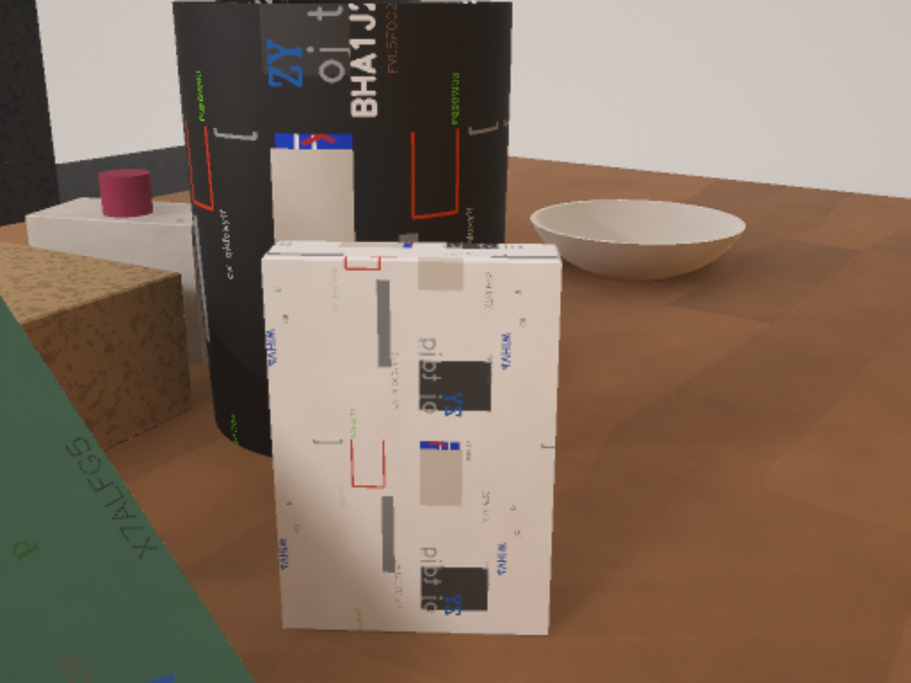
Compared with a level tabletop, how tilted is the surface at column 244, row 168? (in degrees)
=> 89
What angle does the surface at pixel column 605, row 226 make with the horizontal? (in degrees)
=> 44
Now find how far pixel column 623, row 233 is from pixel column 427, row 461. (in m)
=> 0.42
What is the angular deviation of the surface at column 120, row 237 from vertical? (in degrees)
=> 0
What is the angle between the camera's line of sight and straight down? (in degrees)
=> 71
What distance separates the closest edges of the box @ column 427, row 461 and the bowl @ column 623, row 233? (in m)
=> 0.30
